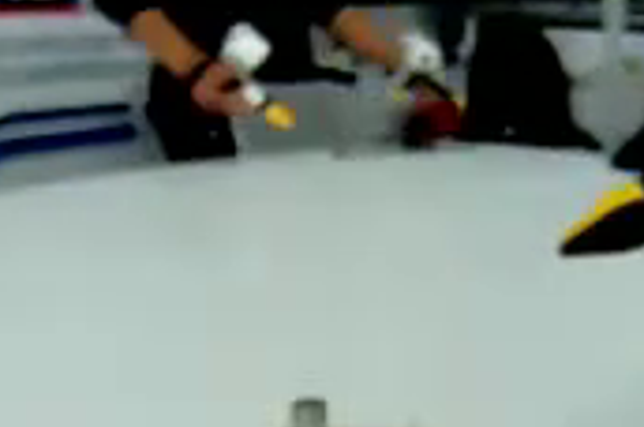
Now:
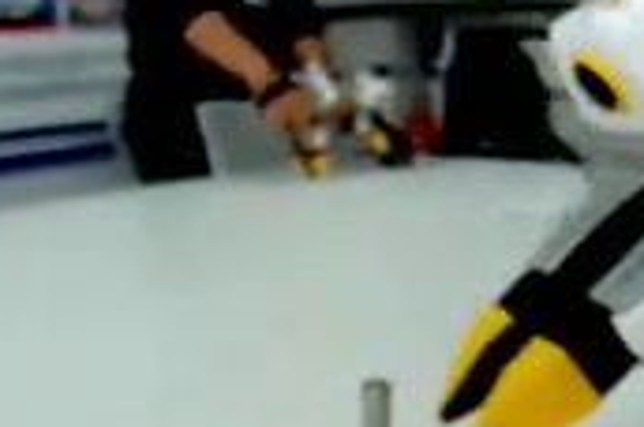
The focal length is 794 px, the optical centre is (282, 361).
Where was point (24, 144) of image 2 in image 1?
[47, 124]
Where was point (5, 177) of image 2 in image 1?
[28, 157]
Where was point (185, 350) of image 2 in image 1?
[220, 315]
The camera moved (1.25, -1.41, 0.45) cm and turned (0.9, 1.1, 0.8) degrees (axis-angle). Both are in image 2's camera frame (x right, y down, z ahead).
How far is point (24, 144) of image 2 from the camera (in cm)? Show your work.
In image 1: (47, 124)
Lens distortion: too large to triangulate
Depth ≈ 232.2 cm
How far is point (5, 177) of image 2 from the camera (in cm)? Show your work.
In image 1: (28, 157)
Lens distortion: too large to triangulate
Depth ≈ 230.5 cm
